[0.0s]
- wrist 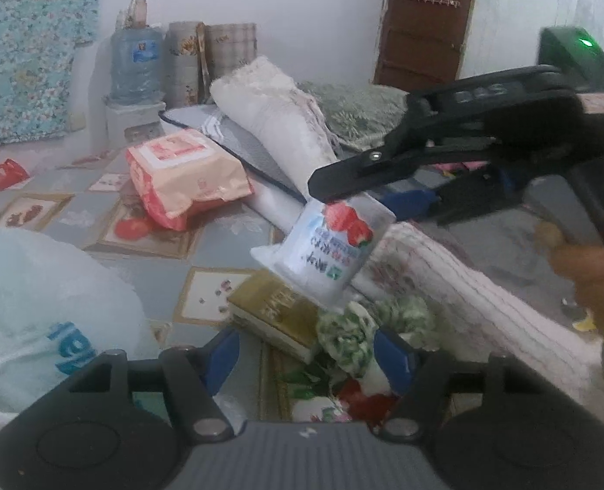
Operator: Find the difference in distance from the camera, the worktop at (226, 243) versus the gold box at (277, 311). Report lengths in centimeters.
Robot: Approximately 10.5 cm.
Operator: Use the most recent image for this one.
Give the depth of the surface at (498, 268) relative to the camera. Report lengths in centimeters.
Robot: Around 27.0 cm.
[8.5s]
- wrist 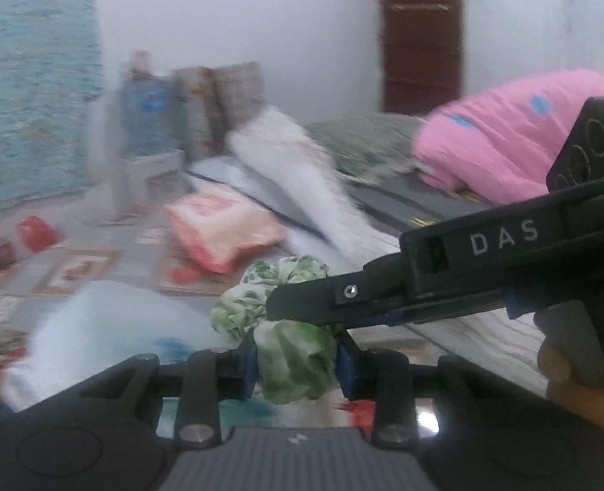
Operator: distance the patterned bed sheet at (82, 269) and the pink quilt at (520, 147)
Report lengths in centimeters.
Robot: Close to 82.6 cm.
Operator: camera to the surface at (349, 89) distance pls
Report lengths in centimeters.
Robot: Somewhere near 254.4 cm.
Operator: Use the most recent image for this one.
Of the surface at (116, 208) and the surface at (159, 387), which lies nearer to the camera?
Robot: The surface at (159, 387), it seems.
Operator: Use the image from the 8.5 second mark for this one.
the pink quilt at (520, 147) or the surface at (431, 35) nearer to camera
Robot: The pink quilt at (520, 147) is nearer.
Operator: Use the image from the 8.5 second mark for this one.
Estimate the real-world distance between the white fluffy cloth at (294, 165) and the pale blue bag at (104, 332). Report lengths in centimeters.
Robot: It comes to 39.1 cm.
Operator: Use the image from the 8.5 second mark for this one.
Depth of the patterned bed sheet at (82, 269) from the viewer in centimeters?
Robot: It's roughly 45.7 cm from the lens.
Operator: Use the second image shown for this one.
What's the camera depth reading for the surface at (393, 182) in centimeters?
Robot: Estimated at 64.4 cm.
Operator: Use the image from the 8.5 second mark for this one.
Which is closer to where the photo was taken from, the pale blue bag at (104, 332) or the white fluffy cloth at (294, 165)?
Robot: Closer: the pale blue bag
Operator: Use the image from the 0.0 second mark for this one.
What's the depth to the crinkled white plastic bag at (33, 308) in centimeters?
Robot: The crinkled white plastic bag at (33, 308) sits about 11.3 cm away.
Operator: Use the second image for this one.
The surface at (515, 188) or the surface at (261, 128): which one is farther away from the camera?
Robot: It would be the surface at (261, 128).
